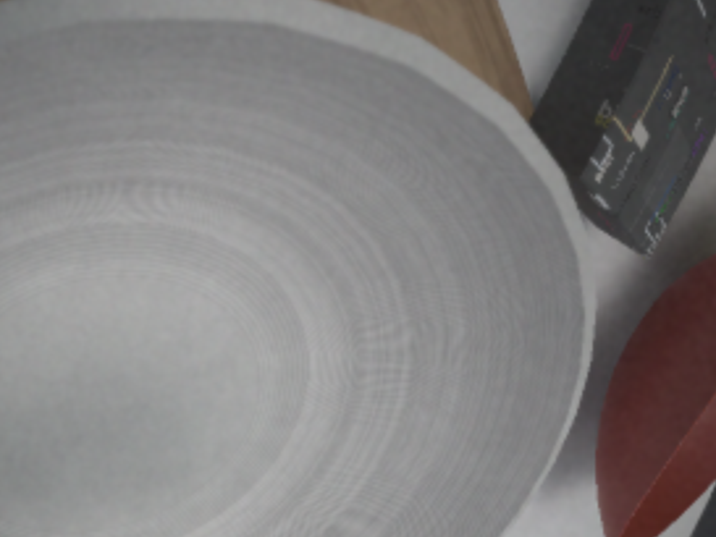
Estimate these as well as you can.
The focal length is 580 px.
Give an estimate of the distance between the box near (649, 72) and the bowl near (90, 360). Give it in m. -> 0.141
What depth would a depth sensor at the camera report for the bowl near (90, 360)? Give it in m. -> 0.101
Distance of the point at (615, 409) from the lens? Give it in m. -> 0.221
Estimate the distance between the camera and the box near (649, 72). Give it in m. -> 0.125
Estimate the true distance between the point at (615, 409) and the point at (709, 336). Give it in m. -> 0.055
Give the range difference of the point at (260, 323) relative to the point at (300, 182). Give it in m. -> 0.029
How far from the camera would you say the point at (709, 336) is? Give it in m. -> 0.183
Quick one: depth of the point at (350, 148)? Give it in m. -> 0.081
